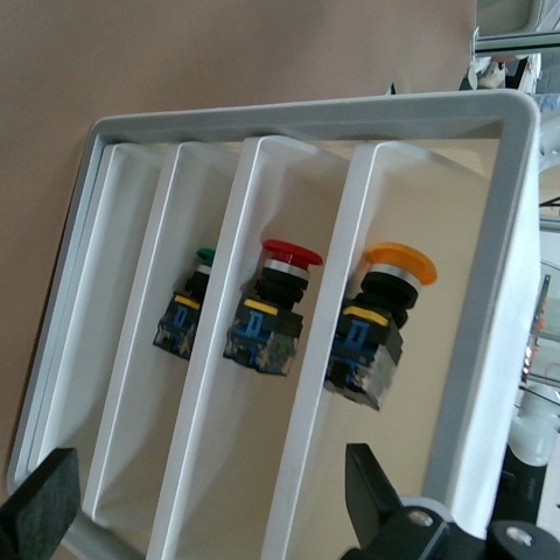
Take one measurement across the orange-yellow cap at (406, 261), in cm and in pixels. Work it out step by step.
Actual span ≈ 3.4 cm
Endpoints: (371, 247), (437, 274)
Span in the image = sqrt((437 - 371)^2 + (274 - 247)^2) = 71 px
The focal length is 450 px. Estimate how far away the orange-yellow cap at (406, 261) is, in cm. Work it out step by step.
Distance from the camera = focal length * actual span / span in the image = 450 * 3.4 / 71 = 21.5 cm
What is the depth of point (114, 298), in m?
0.35
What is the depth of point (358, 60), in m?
0.69
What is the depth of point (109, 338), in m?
0.34
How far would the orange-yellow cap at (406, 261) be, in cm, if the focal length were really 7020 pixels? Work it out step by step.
Distance from the camera = focal length * actual span / span in the image = 7020 * 3.4 / 71 = 336.2 cm
